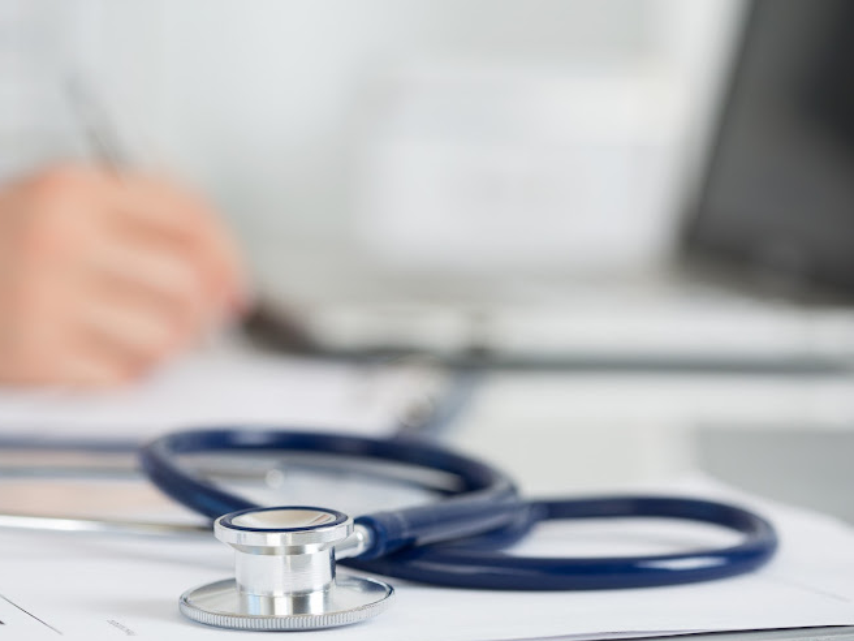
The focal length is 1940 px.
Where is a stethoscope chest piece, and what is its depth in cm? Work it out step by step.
Position in the image: (287, 575)
Edges: (180, 598), (388, 585)
Size in pixels = √((388 − 180)² + (598 − 585)²) = 208 px
True size ≈ 4.5 cm
Distance from the camera = focal length × true size / size in pixels = 1940 × 4.5 / 208 = 42.0 cm
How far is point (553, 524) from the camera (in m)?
0.519
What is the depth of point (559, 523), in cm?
52.0
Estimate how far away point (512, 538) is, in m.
0.486
